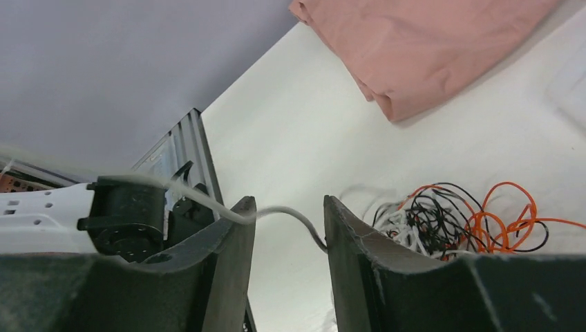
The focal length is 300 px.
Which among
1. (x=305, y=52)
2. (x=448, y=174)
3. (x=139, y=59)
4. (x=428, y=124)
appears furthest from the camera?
(x=139, y=59)

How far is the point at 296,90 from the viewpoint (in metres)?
0.450

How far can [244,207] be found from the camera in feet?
0.400

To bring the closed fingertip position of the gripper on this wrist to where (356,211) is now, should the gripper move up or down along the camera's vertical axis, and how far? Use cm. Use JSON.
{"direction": "down", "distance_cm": 2.9}

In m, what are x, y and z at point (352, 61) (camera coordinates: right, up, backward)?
(0.079, 0.135, -0.382)

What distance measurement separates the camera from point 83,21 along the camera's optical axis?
0.460 meters

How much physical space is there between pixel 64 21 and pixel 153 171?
28.2 centimetres

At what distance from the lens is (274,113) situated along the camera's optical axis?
0.457m

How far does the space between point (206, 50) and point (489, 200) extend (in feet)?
1.678

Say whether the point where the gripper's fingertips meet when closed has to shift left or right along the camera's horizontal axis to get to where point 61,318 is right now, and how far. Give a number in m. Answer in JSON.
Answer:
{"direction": "left", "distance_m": 0.022}

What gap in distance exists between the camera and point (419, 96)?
298 mm

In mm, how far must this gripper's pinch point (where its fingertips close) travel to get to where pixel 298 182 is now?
221

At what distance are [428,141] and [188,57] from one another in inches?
17.81

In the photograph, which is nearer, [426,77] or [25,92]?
[426,77]

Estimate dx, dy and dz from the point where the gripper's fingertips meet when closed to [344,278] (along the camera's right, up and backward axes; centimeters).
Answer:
(1.6, -1.3, 6.9)

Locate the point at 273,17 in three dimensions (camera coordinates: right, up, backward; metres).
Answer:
(-0.034, 0.280, -0.557)

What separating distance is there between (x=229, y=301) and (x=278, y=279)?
0.260 meters

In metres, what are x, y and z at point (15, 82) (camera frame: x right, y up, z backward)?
(-0.449, 0.137, -0.482)

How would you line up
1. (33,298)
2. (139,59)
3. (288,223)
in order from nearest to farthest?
(33,298) → (288,223) → (139,59)

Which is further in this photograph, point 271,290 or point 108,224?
point 271,290

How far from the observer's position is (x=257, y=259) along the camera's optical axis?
35.5 cm

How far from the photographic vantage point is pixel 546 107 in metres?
0.250

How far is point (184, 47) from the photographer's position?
538 millimetres

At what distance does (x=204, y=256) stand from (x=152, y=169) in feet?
1.944

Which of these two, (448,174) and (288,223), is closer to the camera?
(448,174)

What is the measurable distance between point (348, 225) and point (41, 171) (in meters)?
0.695

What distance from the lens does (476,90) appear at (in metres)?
0.291
